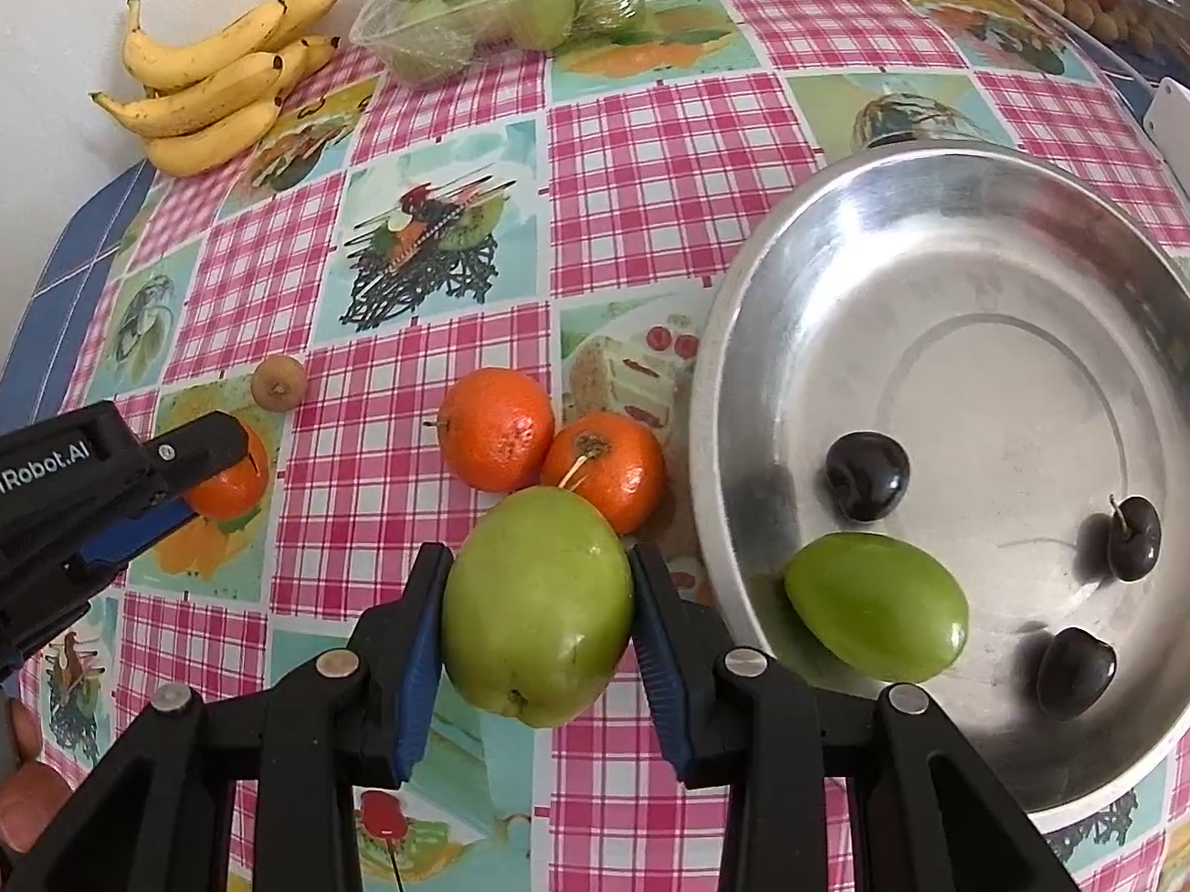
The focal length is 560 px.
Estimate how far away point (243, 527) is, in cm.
22.8
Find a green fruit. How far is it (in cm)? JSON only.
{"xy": [538, 592], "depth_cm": 9.3}
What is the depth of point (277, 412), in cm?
23.6
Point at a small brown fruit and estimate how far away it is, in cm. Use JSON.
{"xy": [279, 383], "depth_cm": 22.6}
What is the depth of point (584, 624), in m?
0.093
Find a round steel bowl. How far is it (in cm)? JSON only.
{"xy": [954, 299], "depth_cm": 16.3}
